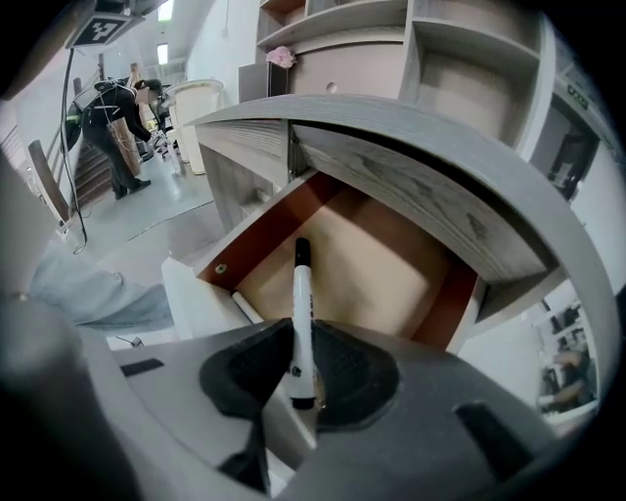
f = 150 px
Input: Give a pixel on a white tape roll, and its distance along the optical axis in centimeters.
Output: Not in this picture.
Input: Tell me whether the surface at (x=283, y=288) is closer to the camera than the surface at (x=206, y=170).
Output: Yes.
Input: Do you see a white marker anywhere?
Output: Yes.
